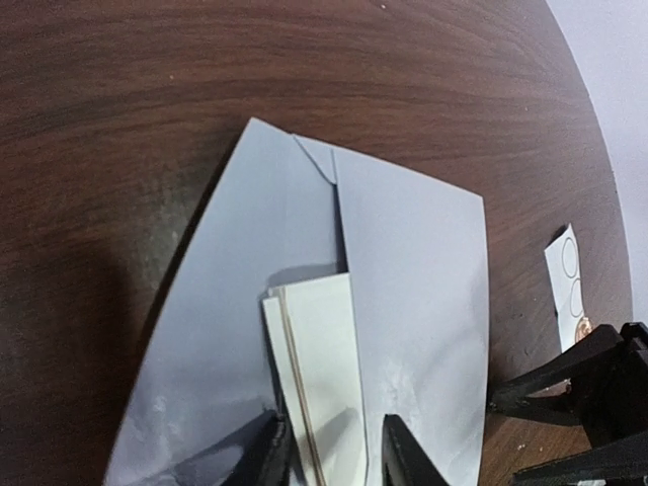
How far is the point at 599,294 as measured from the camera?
0.292m

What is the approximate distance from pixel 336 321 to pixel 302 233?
29 mm

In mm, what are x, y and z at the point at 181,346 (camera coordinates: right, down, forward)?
(-39, 24, 80)

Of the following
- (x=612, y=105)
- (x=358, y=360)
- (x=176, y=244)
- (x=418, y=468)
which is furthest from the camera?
(x=612, y=105)

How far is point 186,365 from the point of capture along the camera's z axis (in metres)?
0.080

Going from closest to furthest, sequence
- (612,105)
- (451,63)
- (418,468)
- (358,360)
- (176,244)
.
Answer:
(418,468) < (176,244) < (358,360) < (451,63) < (612,105)

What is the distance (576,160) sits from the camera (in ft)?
0.942

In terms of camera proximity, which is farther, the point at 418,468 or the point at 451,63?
the point at 451,63

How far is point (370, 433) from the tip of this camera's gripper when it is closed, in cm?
2.2

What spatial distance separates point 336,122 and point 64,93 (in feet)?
0.310

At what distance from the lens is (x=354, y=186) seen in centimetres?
11.9

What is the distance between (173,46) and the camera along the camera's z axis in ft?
0.294

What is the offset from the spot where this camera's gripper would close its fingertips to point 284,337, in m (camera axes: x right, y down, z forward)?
(-0.015, -0.029, 0.000)

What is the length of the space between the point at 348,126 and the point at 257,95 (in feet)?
0.122

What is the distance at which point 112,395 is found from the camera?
73mm

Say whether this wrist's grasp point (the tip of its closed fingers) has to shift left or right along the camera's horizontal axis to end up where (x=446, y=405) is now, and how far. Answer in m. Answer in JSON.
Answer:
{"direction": "right", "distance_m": 0.048}

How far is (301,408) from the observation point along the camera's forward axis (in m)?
0.094

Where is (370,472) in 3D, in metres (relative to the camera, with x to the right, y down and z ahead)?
(0.013, 0.079, 0.106)

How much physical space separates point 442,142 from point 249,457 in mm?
152

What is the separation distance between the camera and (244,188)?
96 millimetres

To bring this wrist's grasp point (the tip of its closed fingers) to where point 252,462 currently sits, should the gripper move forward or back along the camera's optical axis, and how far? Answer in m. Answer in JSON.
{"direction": "back", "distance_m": 0.027}

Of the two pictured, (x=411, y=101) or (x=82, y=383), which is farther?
(x=411, y=101)

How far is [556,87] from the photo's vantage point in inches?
11.44

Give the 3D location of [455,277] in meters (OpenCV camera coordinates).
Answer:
(0.054, 0.011, 0.145)

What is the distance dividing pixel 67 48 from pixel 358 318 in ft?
0.430

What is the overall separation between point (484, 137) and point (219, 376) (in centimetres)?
18.2

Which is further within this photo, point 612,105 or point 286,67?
point 612,105
